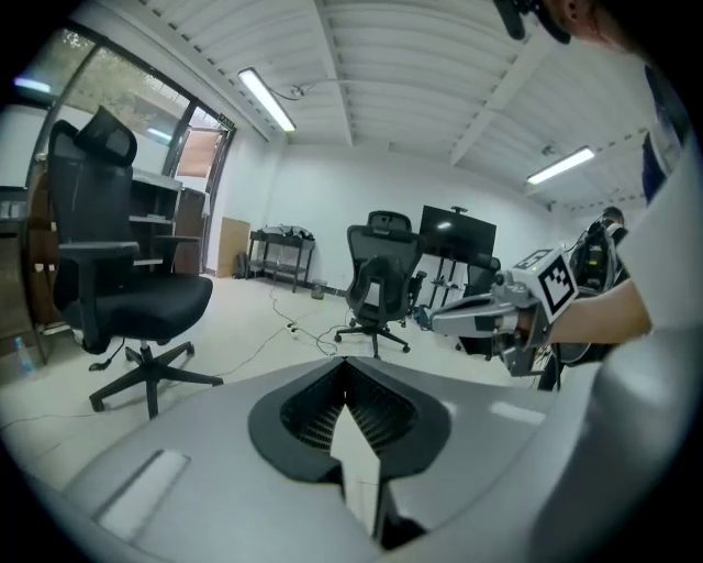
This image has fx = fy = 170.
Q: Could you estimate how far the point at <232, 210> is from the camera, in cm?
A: About 234.7 cm
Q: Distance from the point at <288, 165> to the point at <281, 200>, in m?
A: About 0.726 m
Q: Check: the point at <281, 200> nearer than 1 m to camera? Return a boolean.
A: False
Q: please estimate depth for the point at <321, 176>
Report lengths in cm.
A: About 263.1 cm
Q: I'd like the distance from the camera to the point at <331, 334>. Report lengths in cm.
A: About 149.0 cm
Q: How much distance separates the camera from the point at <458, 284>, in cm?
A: About 232.0 cm
